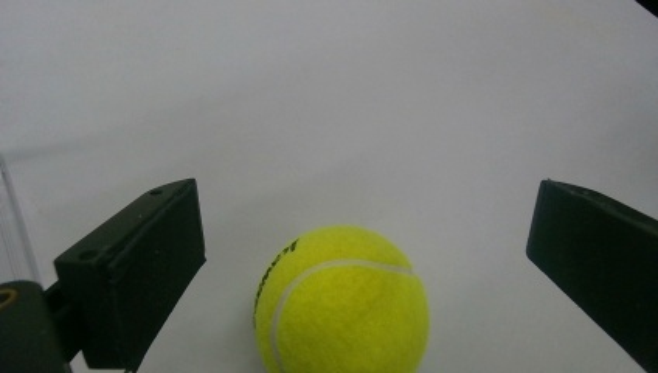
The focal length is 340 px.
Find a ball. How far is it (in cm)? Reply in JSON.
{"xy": [342, 299], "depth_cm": 10.4}
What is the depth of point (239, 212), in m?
0.180
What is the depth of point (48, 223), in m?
0.160
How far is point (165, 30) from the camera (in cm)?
22.5
